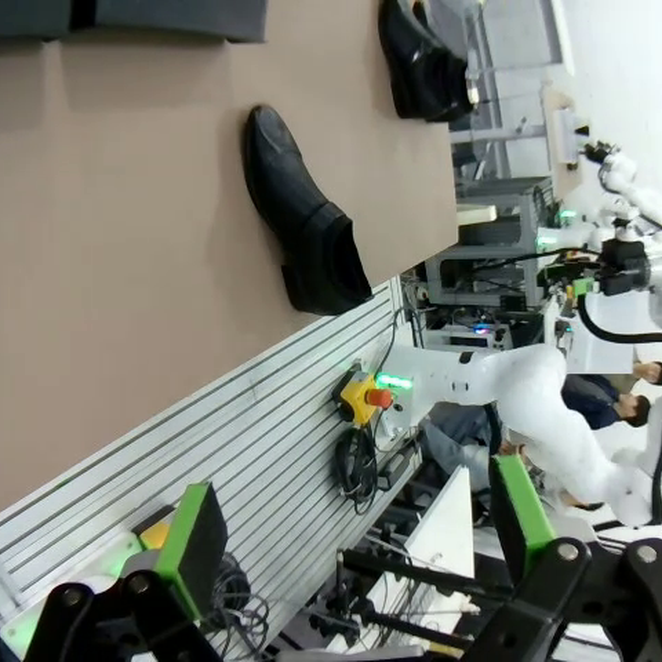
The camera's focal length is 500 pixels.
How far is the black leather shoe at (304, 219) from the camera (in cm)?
61.5
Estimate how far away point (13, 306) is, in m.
0.349
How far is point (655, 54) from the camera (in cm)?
300.8
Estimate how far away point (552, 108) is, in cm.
221.4
